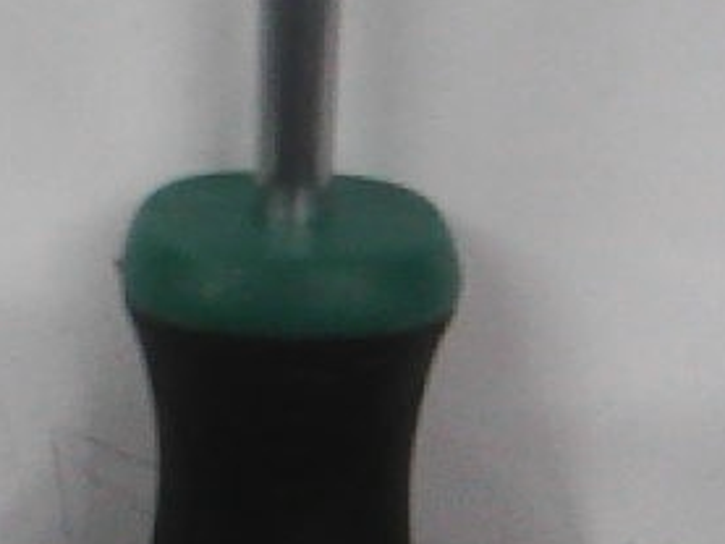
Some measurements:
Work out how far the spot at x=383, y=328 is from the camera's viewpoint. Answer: Approximately 9.1 centimetres
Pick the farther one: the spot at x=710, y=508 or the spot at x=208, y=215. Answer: The spot at x=710, y=508
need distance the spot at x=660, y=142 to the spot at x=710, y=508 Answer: Approximately 3.5 centimetres
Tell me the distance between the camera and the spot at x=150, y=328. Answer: Approximately 9.3 centimetres
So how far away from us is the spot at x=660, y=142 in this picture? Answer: Approximately 11.0 centimetres
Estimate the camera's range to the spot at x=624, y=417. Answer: Approximately 11.7 centimetres
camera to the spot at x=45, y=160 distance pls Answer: Approximately 10.6 centimetres
